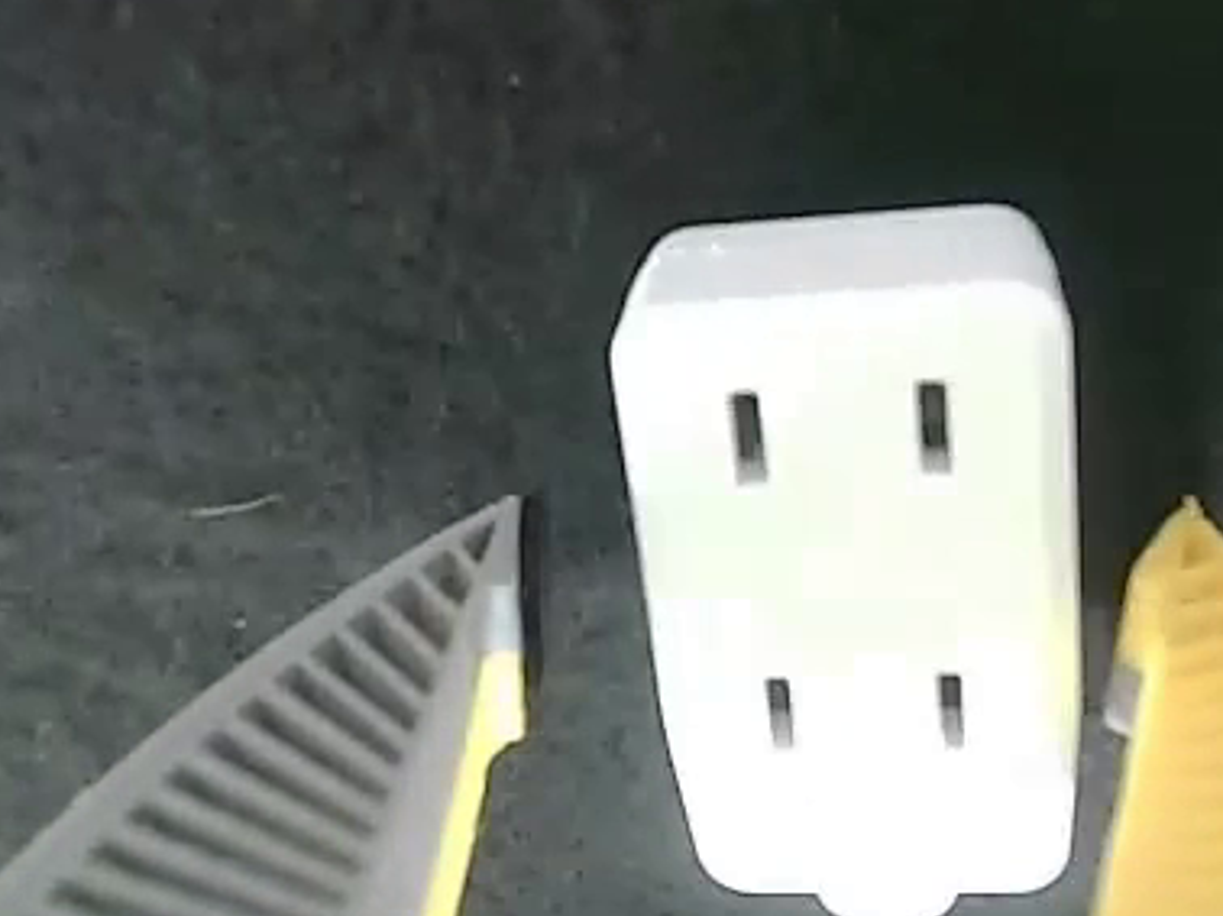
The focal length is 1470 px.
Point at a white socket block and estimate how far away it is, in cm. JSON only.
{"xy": [836, 386], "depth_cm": 9.6}
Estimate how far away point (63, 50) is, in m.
0.123
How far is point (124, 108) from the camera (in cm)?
12.4
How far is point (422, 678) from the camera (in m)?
0.105
